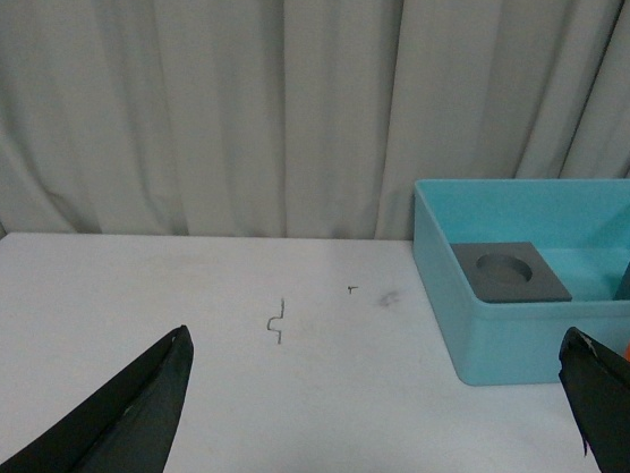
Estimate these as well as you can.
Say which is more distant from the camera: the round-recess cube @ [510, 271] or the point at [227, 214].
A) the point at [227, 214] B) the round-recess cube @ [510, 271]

A) the point at [227, 214]

